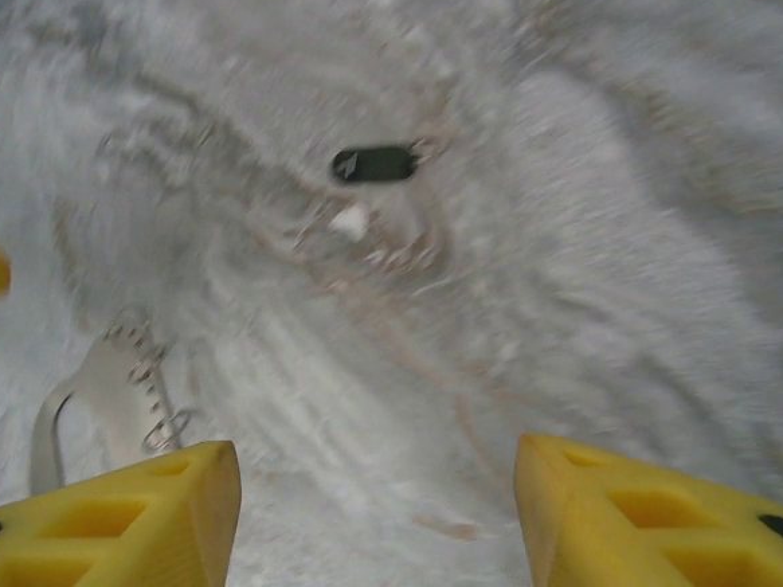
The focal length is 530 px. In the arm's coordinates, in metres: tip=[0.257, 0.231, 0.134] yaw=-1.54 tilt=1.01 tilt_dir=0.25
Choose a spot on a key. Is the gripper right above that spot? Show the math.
Key: pixel (374, 164)
Going straight down, the gripper lands at: (482, 518)
Gap right in the picture ≈ -0.036 m
Gap up in the picture ≈ 0.171 m
Picture right, in the arm's axes = (cos(yaw), sin(yaw)) = (cos(-1.54), sin(-1.54)) = (0.031, -1.000)
Picture up, in the arm's axes = (-sin(yaw), cos(yaw)) = (1.000, 0.031)
Move = gap right × picture right + gap up × picture up = -0.036 × (0.031, -1.000) + 0.171 × (1.000, 0.031) = (0.170, 0.041) m
New position = tip + move = (0.257, 0.231) + (0.170, 0.041) = (0.427, 0.272) m
Distance to move = √(0.170² + 0.041²) = 0.175 m
Lined up (within 0.02 m)? 0.175 ≥ 0.02, so no
